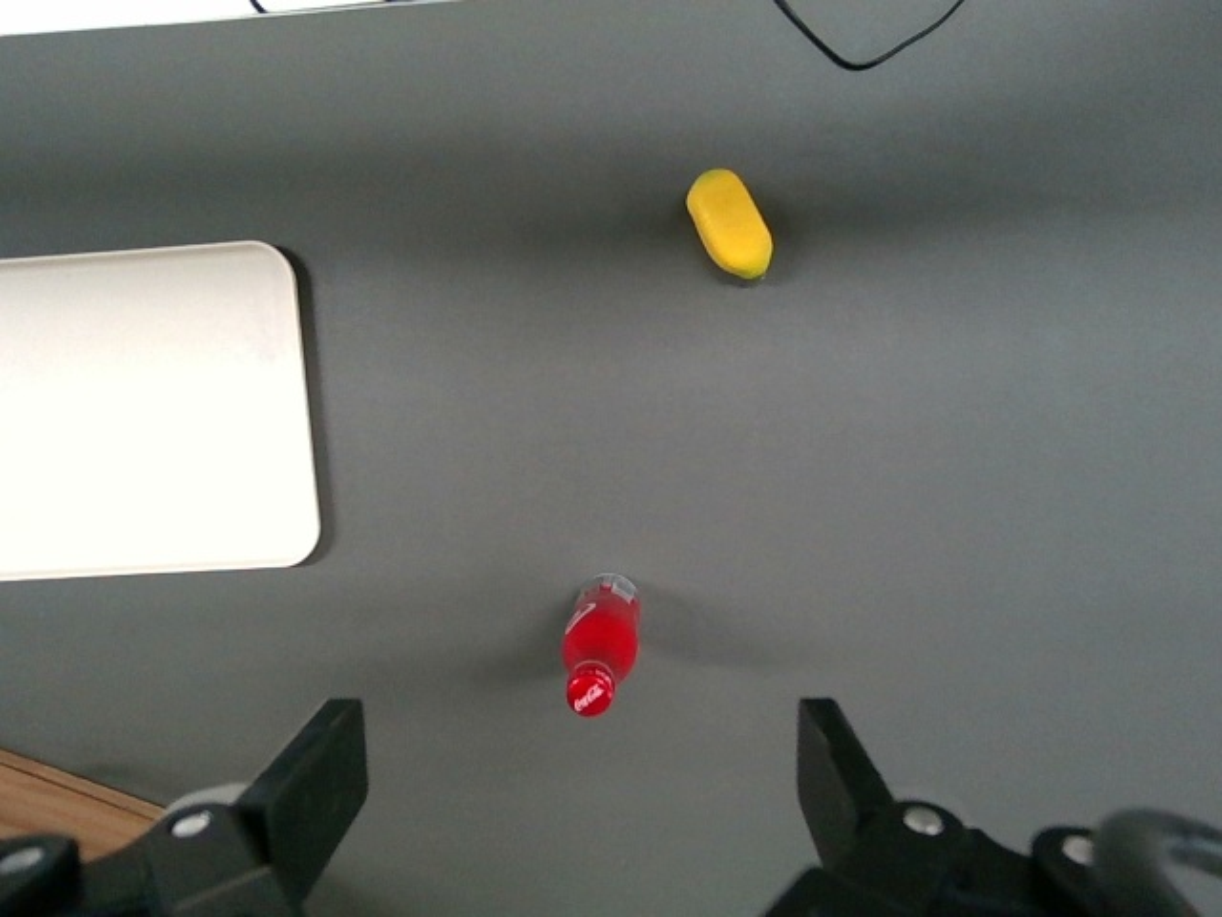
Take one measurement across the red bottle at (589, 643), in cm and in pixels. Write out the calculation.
Actual size ≈ 4.9 cm
Endpoints: (564, 642), (636, 647)
Apparent size = √((636 - 564)² + (647 - 642)²) = 72 px
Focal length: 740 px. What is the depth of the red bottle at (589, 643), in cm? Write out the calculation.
Distance = focal length · actual size / apparent size = 740 · 4.9 / 72 = 50.4 cm
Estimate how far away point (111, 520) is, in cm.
61.9
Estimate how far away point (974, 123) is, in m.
0.564
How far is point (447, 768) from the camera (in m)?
0.634
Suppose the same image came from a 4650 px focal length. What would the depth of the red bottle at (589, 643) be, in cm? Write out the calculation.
Distance = focal length · actual size / apparent size = 4650 · 4.9 / 72 = 316.5 cm
